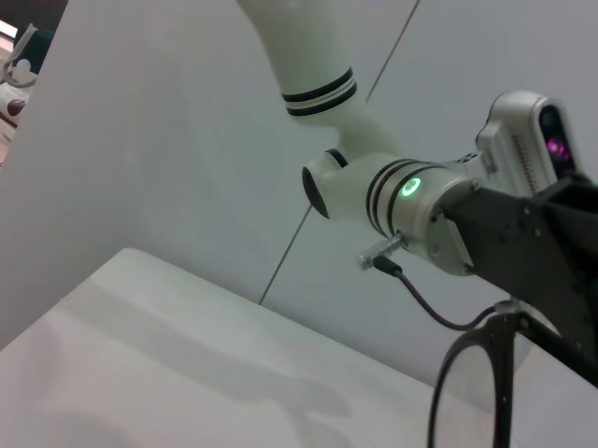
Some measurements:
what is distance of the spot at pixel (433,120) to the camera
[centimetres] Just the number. 71.8
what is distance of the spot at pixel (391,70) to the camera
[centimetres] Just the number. 70.0
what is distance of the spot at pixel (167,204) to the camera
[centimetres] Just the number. 73.6
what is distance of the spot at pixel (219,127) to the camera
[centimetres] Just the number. 71.5
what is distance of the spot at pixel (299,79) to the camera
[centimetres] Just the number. 42.3
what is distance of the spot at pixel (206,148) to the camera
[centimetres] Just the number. 72.1
